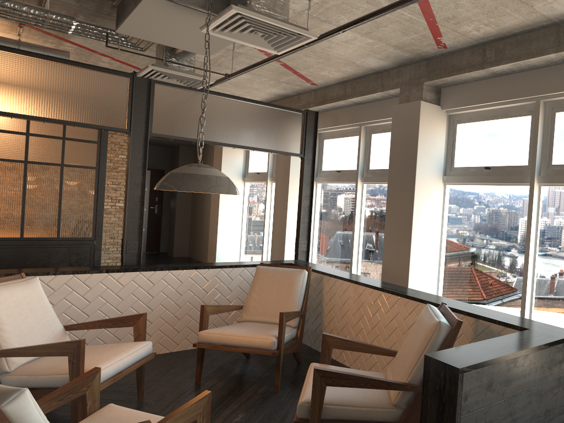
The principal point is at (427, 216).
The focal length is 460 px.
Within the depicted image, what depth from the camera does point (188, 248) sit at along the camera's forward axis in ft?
36.4

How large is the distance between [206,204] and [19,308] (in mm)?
7734

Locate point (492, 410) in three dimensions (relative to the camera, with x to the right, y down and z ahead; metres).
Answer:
(0.33, 0.98, 2.30)

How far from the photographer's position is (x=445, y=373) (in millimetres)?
2171

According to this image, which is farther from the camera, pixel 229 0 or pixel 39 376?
pixel 229 0

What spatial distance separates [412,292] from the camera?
154 inches

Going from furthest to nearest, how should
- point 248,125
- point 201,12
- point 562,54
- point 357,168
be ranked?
1. point 357,168
2. point 248,125
3. point 562,54
4. point 201,12

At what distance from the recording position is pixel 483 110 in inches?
188

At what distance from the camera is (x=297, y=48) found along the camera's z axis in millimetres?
3658

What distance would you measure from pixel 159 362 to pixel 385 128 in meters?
3.60

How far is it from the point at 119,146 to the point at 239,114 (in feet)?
15.7

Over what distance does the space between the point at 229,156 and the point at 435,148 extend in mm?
5589

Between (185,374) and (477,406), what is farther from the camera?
(185,374)

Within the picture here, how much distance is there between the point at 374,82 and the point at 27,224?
4.13 metres

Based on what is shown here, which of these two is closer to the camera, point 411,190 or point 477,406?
point 477,406

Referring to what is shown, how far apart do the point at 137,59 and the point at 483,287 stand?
16.0 feet

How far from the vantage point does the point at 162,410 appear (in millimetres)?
3246

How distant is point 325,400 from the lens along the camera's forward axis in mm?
2583

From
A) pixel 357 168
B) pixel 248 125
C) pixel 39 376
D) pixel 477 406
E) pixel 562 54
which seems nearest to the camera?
pixel 477 406

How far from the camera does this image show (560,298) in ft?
13.4

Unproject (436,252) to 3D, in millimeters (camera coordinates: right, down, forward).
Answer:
(103, 403, 5077)

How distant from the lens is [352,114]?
20.5 feet

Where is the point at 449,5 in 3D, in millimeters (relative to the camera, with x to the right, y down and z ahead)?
(165, -1600, 3476)
